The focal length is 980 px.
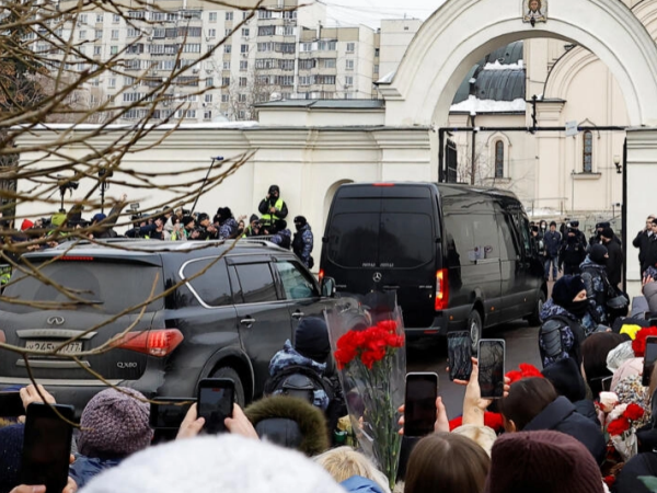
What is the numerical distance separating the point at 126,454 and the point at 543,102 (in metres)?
51.4

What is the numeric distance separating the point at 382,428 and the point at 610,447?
1417 millimetres

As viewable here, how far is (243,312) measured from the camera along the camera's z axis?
30.1 ft

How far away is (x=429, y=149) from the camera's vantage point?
865 inches

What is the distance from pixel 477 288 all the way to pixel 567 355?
6.55m

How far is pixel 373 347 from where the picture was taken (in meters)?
5.01

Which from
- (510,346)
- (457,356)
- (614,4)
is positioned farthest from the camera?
(614,4)

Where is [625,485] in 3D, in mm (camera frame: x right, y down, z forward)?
(1141, 919, 3708)

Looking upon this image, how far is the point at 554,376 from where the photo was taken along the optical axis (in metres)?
6.38

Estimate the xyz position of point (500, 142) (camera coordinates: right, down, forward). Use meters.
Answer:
(12.46, -7.48, 70.15)

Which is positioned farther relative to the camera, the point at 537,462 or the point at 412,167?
the point at 412,167

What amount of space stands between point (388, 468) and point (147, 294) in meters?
4.01

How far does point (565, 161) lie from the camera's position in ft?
185

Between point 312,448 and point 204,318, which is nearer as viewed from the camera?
point 312,448

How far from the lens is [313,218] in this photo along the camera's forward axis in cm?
2277

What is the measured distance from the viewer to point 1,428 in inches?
153

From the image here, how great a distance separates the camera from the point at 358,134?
22.5 m

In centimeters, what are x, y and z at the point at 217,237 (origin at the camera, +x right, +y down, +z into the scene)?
(-221, -19, 1957)

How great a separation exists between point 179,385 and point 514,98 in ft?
217

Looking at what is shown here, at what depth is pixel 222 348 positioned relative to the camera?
870 centimetres

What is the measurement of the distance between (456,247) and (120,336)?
421 inches

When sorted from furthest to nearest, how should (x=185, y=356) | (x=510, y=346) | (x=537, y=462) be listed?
1. (x=510, y=346)
2. (x=185, y=356)
3. (x=537, y=462)

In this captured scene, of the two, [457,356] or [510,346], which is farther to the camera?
[510,346]
